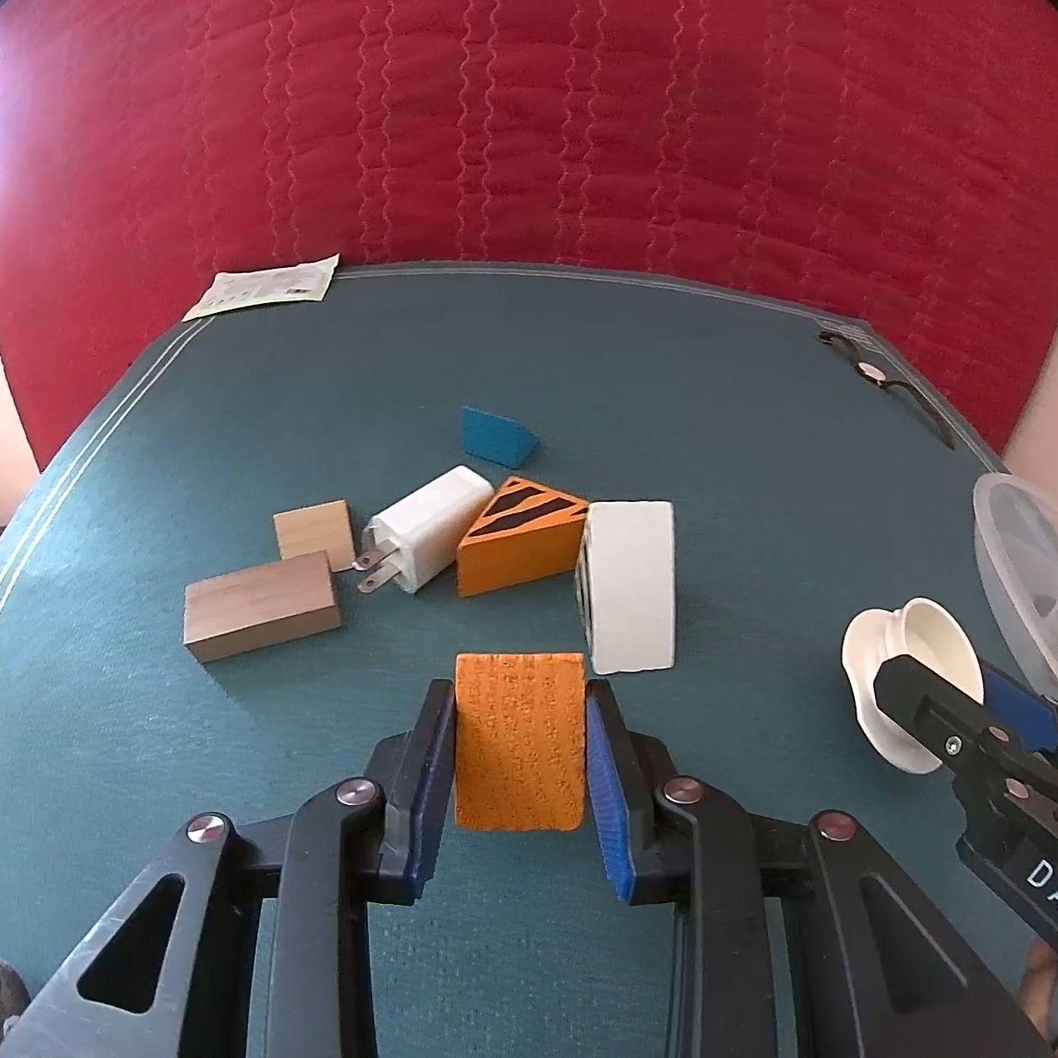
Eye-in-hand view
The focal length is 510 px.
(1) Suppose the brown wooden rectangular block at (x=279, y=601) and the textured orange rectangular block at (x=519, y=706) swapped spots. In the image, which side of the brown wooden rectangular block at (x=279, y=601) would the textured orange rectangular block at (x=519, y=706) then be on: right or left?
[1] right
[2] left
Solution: [2]
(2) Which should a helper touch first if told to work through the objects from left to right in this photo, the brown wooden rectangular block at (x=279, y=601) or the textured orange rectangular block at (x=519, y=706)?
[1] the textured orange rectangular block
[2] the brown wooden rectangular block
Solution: [2]
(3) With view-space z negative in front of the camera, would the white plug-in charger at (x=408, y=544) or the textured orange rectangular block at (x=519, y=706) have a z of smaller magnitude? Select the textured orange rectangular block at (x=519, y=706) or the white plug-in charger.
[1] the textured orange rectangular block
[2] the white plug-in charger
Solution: [1]
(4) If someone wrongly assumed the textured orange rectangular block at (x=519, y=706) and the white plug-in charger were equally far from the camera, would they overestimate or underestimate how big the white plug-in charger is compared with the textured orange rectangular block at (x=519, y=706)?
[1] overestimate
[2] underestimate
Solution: [2]
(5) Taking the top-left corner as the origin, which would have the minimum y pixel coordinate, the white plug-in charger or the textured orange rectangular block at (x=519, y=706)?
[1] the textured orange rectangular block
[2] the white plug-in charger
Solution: [2]
